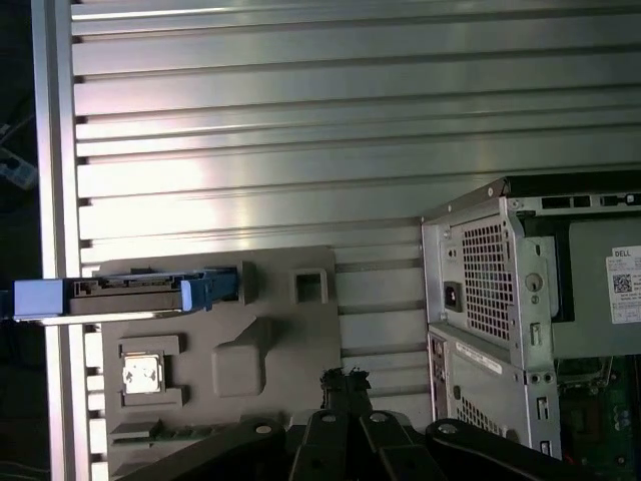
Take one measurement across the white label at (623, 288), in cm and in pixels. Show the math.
Real span ≈ 4.2 cm
Endpoints: (623, 248), (623, 323)
Span in pixels = 323 - 248 = 75 px
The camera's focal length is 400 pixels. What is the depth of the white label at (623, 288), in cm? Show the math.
Distance from the camera = focal length · real span / span in pixels = 400 · 4.2 / 75 = 22.4 cm
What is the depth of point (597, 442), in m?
0.354
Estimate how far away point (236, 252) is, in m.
0.370
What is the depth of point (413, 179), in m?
0.379
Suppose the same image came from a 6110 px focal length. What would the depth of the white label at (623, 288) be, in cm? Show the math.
Distance from the camera = focal length · real span / span in pixels = 6110 · 4.2 / 75 = 342.2 cm
